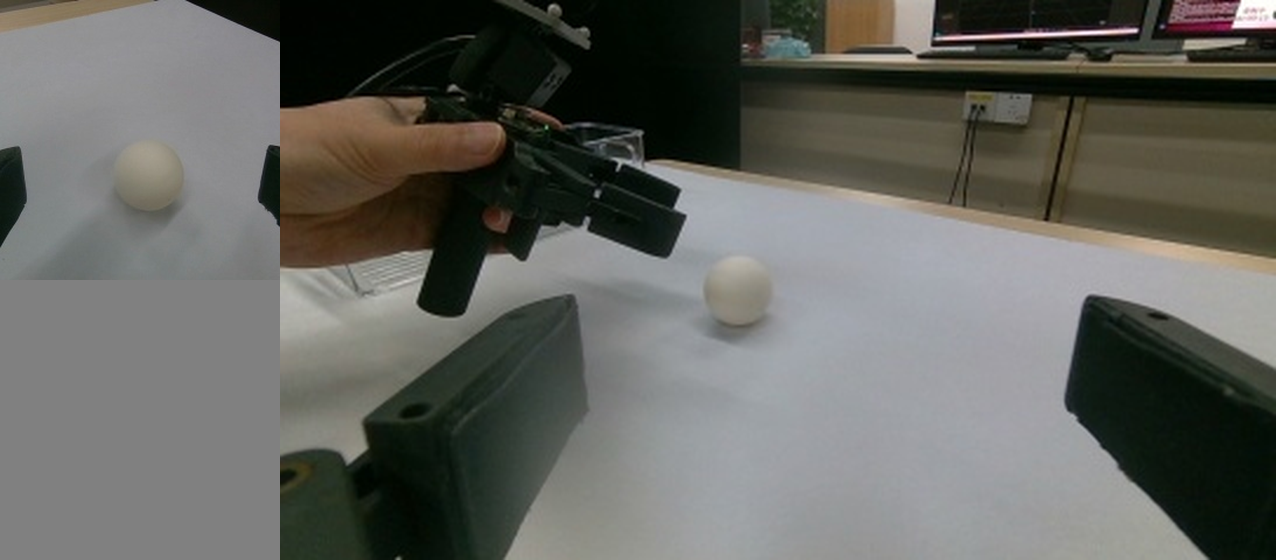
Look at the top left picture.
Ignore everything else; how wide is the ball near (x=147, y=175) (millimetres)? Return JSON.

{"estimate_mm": 38}

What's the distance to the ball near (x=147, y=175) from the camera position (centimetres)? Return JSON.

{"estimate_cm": 13}

